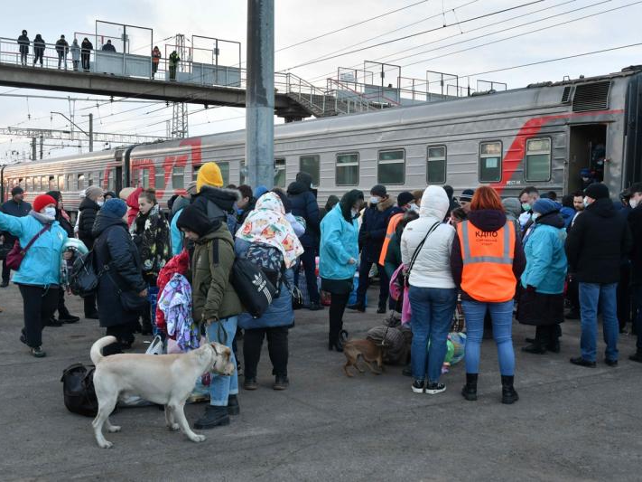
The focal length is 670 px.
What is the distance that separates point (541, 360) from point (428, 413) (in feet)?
7.90

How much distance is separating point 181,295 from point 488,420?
8.58ft

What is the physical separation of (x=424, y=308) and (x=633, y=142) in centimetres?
668

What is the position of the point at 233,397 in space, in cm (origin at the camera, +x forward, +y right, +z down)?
(539, -71, 126)

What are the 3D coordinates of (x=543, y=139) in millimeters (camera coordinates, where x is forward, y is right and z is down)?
(11566, 3815, -1738)

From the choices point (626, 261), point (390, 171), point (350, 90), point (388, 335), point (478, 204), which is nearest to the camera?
point (478, 204)

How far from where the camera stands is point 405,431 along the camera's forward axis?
5039 mm

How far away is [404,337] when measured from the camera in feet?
22.9

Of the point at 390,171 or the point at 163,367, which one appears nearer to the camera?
the point at 163,367

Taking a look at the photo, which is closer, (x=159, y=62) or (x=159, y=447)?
(x=159, y=447)

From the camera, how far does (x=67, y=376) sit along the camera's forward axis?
213 inches

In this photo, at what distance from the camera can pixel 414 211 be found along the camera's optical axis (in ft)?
26.1

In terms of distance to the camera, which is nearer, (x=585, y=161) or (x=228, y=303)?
(x=228, y=303)

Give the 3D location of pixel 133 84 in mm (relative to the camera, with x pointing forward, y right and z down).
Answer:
(29986, -8455, -7032)

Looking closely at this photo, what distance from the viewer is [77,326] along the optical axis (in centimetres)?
898

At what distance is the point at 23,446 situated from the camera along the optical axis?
4.66 m

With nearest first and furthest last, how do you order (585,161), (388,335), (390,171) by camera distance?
1. (388,335)
2. (585,161)
3. (390,171)

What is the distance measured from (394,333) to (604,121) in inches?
242

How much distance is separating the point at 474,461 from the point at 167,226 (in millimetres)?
4500

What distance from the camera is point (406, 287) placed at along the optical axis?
22.4 feet

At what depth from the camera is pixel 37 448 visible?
4616mm

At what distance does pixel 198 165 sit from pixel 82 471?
54.7ft

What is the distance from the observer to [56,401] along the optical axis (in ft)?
18.8
